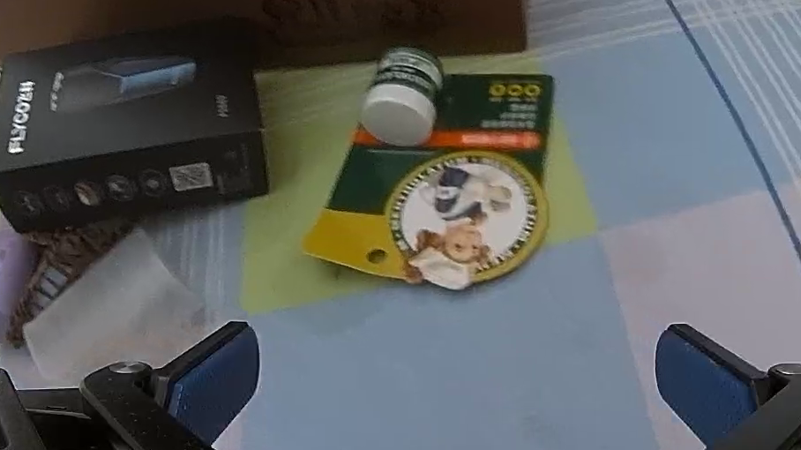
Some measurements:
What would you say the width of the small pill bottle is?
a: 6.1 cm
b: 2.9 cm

b

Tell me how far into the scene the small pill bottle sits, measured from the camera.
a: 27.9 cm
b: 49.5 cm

a

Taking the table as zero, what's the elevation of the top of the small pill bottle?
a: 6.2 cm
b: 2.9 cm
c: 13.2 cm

b

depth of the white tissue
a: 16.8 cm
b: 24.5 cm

b

